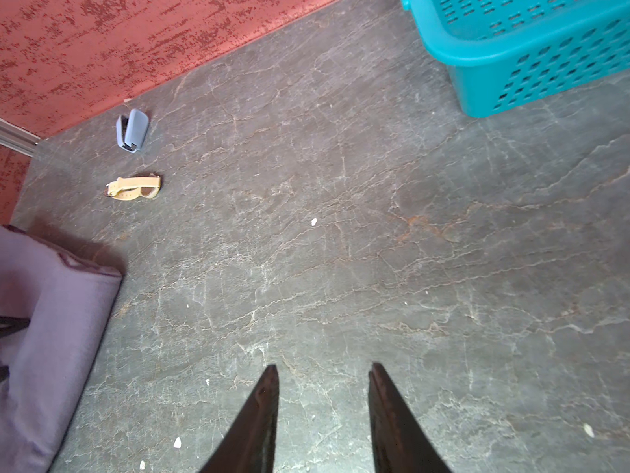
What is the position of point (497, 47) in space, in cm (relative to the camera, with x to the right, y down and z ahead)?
(9.2, -9.0, 13.0)

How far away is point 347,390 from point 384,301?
72 mm

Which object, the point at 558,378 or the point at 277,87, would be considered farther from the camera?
the point at 277,87

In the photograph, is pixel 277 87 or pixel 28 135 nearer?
pixel 277 87

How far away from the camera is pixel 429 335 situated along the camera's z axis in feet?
0.664

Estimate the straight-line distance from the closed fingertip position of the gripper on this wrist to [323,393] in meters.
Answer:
0.146

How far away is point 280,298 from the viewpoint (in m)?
0.260

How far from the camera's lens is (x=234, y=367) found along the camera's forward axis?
26.0cm

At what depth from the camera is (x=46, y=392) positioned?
332mm

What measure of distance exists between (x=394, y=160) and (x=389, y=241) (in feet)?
0.247

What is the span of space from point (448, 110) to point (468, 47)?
0.114 metres

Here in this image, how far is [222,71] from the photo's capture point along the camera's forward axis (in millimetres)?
395

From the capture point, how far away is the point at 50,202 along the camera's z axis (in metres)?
0.493

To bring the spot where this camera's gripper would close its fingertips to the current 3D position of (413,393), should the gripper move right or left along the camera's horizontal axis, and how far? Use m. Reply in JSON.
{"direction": "right", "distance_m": 0.072}

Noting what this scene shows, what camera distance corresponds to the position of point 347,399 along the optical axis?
0.213 m

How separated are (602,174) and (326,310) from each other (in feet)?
0.746

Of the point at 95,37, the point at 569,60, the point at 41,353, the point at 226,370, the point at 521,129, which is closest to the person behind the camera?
the point at 569,60

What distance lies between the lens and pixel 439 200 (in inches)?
8.84

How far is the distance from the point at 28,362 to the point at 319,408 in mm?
403

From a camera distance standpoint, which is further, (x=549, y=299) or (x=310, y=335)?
(x=310, y=335)

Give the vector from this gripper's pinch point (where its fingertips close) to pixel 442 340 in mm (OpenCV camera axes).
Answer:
(95, 24, 102)

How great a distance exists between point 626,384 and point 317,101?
32.9 centimetres

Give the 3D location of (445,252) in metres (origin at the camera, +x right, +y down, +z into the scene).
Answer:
(0.105, 0.012, 0.213)

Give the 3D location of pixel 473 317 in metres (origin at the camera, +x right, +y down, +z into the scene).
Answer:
(0.117, 0.055, 0.194)

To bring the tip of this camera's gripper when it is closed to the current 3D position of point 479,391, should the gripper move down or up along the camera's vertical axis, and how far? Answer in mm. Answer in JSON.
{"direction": "down", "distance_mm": 51}

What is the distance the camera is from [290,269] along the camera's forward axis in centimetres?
26.4

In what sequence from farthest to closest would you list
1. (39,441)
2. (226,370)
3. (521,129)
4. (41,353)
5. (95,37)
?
(95,37) > (41,353) > (39,441) > (226,370) > (521,129)
